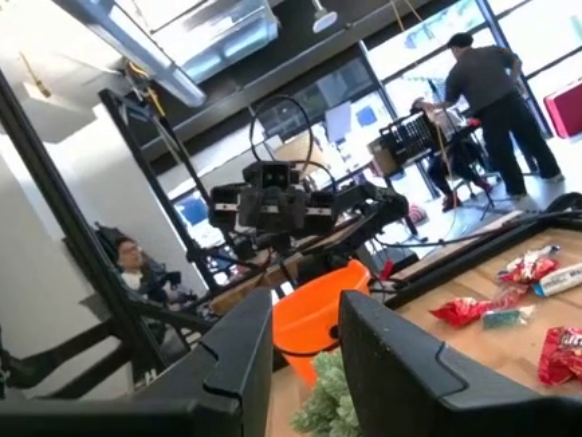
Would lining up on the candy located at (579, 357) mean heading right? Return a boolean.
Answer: true
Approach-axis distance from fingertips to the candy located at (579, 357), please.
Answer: I'd say 221 mm.
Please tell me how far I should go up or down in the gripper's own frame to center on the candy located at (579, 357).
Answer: Move the gripper 172 mm down.
